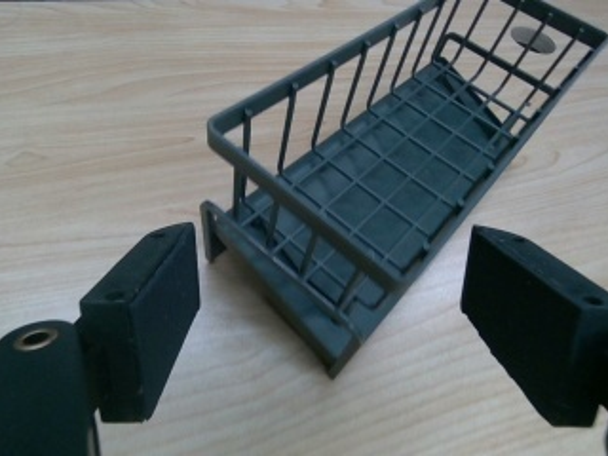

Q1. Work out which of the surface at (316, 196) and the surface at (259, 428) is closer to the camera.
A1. The surface at (259, 428), by the look of it.

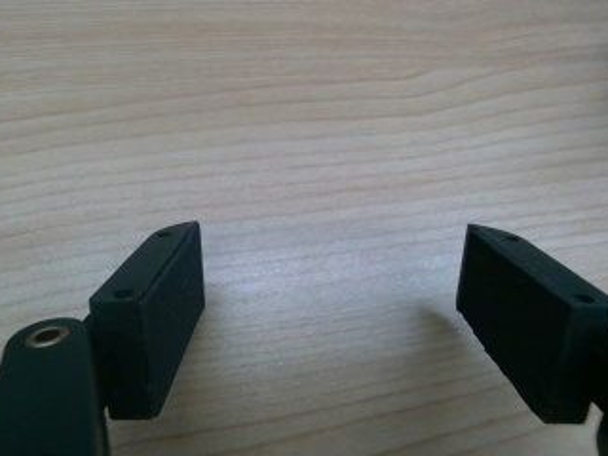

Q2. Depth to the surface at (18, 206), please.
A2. Estimated at 4.8 inches.

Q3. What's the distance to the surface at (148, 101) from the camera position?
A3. Maybe 5.7 inches.

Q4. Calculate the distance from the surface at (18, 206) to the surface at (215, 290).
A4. Just about 2.6 inches.

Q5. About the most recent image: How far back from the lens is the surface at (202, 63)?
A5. 6.2 inches or so.

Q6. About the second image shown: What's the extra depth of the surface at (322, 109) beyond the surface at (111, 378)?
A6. by 3.3 inches

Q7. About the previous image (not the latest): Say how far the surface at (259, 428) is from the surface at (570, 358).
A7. Roughly 6.3 inches in a straight line.

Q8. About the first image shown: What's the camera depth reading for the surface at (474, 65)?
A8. Roughly 15.5 inches from the viewpoint.

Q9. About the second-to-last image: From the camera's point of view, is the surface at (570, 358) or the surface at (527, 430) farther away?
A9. My answer is the surface at (527, 430).

